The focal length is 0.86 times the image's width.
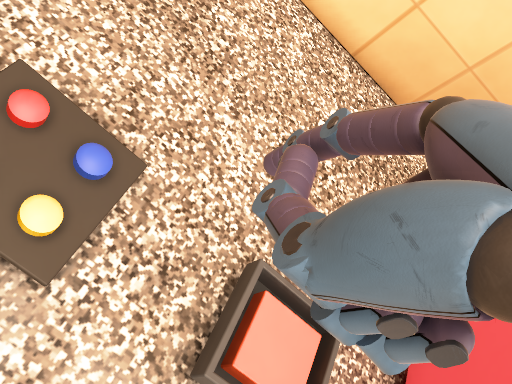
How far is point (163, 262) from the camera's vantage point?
14.75 inches

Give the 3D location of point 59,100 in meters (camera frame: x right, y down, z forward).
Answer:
(-0.158, -0.074, 0.356)

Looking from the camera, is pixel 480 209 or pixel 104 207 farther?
pixel 104 207

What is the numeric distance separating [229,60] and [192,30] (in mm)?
53

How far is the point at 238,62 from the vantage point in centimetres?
52.2

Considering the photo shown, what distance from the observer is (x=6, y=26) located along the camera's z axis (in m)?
0.368

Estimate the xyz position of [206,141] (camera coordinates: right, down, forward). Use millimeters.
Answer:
(-51, -52, 450)

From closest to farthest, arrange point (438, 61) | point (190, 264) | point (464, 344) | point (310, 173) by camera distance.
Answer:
point (464, 344) < point (310, 173) < point (190, 264) < point (438, 61)

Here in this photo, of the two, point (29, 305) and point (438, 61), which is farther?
point (438, 61)

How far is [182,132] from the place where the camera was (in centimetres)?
43.6

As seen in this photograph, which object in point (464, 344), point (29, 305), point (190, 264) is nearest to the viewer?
point (464, 344)

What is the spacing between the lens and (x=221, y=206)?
0.432 meters

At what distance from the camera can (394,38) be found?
63.6 centimetres

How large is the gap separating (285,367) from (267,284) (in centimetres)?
7.5

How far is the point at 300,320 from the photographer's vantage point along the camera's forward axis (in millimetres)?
405

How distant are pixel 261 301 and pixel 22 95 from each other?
25.1cm

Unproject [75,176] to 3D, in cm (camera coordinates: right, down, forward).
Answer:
(-14.0, -1.2, 34.1)

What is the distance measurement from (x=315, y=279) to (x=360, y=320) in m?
0.026

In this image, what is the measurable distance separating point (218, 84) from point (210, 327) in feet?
0.854

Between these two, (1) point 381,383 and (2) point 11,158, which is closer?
(2) point 11,158

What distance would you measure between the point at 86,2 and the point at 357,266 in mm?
424

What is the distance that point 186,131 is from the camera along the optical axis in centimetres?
44.0

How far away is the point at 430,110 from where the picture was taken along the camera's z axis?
13.0cm
